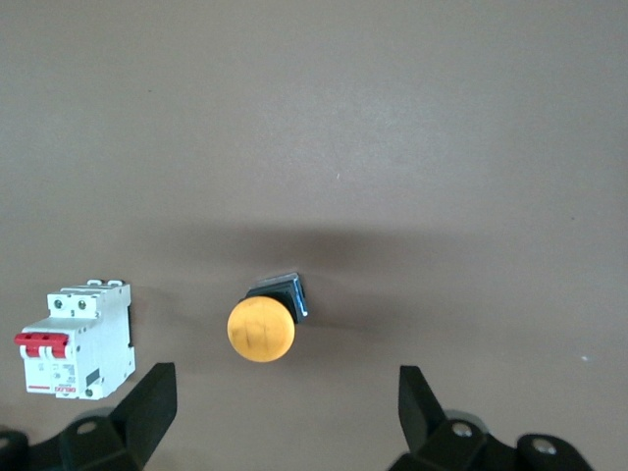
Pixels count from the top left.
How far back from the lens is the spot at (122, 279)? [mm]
300 mm
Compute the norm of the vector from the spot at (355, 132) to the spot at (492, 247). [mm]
130 mm
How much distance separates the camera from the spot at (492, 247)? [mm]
277 mm
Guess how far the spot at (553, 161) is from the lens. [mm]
266 mm
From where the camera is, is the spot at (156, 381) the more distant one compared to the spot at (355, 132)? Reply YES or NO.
NO
